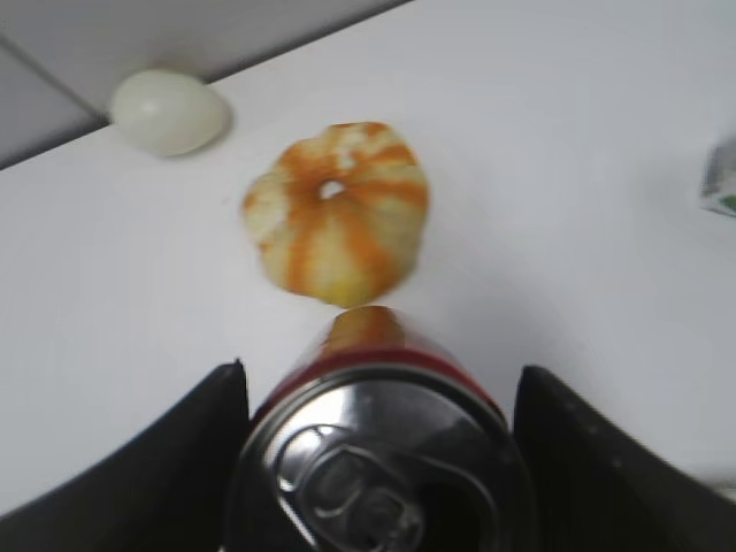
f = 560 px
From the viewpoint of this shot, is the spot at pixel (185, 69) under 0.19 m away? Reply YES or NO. NO
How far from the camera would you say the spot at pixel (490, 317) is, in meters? That's 0.33 m.
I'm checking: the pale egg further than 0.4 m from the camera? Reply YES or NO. NO
